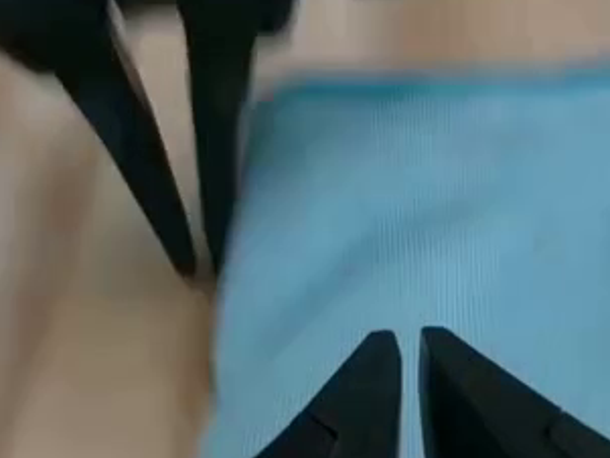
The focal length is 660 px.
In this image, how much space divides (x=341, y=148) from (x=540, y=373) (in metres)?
0.100

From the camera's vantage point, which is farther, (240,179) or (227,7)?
(240,179)

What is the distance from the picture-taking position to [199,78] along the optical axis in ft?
0.591

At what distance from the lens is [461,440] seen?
0.255 feet

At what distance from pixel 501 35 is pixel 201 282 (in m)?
0.164

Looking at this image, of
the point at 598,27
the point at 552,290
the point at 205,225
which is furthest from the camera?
the point at 598,27

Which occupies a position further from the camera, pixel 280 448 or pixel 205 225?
pixel 205 225

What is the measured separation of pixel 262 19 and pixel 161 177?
0.051m

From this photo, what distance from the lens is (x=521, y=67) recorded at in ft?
0.797

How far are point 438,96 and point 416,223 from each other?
0.205ft

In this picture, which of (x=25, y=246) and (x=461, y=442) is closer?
(x=461, y=442)

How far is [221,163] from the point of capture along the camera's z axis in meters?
0.186

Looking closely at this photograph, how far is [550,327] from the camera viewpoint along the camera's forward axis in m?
0.161

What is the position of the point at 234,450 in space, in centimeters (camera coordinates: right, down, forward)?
(-1.6, 4.9, 14.5)

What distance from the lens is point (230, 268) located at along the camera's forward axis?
18.6 cm

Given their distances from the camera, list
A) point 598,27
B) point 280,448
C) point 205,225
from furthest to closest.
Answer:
point 598,27 → point 205,225 → point 280,448

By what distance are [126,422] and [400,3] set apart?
222mm

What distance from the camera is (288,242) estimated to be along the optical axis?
192mm

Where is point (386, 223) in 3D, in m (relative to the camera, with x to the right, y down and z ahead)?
(0.024, -0.001, 0.195)

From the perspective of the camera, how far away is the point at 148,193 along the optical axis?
0.186 metres

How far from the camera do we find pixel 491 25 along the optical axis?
0.271m

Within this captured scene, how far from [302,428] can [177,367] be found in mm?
102

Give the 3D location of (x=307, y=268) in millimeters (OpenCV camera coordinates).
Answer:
(1, 11, 185)
